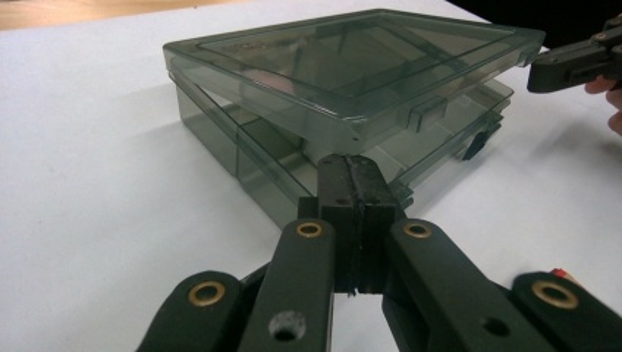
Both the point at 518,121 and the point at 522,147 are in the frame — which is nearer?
the point at 522,147

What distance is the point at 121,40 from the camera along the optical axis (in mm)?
249

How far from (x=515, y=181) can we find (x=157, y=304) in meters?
0.234

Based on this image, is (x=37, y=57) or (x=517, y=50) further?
(x=37, y=57)

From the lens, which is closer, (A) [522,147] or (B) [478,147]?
(B) [478,147]

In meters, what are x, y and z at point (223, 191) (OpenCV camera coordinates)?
(-0.046, 0.009, 0.169)

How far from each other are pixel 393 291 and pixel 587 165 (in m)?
0.278

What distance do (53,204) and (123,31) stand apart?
177mm

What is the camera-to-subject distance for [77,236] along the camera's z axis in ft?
0.452

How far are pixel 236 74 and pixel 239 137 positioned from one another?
0.089 ft

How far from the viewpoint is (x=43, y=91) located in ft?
0.638

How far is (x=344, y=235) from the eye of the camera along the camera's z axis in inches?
3.13

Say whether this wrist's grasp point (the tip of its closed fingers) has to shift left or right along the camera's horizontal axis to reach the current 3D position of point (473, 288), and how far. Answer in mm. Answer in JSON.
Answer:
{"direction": "right", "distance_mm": 18}

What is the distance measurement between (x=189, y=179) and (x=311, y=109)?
3.78 inches

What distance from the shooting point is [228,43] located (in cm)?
18.2

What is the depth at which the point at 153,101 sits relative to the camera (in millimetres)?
207

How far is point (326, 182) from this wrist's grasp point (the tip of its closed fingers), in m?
0.023

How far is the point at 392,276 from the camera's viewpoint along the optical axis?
7.4 centimetres

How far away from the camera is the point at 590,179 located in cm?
24.3

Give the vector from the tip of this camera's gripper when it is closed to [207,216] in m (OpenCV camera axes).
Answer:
(-0.061, 0.014, 0.045)

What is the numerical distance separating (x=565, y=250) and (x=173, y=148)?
0.239m

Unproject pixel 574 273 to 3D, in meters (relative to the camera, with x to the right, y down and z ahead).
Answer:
(0.149, 0.055, 0.177)

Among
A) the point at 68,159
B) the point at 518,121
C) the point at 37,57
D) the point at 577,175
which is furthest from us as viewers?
the point at 518,121

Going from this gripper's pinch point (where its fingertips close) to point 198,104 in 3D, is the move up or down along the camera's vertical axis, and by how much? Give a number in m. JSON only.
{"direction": "up", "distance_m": 0.043}

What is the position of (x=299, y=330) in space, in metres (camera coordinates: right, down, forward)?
(-0.001, 0.023, 0.047)

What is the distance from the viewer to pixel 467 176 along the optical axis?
217 mm

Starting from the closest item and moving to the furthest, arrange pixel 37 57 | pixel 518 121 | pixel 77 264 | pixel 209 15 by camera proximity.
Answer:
pixel 77 264, pixel 37 57, pixel 518 121, pixel 209 15
